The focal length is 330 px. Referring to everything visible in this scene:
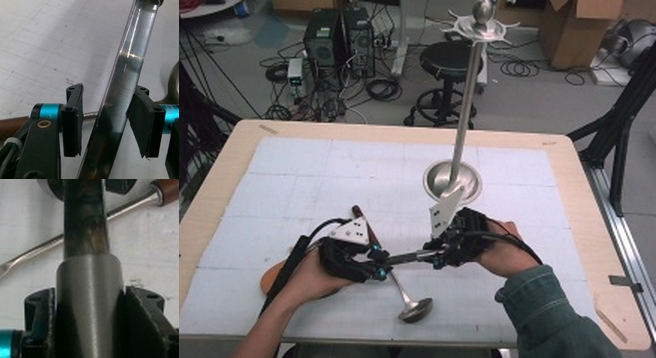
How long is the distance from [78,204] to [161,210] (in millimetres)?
126

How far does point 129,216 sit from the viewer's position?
0.221 metres

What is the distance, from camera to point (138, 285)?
206mm

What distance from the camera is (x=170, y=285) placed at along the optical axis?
0.683 feet

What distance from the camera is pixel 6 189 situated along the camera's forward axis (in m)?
0.218

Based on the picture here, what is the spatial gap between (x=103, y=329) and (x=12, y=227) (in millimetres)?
143

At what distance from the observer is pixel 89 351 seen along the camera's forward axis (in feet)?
0.261

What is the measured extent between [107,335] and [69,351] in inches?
0.40

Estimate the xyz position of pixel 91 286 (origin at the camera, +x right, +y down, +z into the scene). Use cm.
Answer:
(0.0, 0.5, 8.8)

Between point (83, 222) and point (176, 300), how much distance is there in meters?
0.119

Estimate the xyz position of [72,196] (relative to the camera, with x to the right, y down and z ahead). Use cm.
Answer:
(-0.6, -2.4, 11.4)

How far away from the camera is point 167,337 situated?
72 mm

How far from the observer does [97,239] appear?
0.328 feet

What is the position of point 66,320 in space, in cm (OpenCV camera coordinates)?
(-0.6, 1.4, 8.6)

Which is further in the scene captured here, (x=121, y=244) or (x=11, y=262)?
(x=121, y=244)

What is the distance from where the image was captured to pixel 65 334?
8.4 centimetres

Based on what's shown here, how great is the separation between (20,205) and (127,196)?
0.230 ft

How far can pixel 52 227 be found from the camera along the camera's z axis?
21.2cm
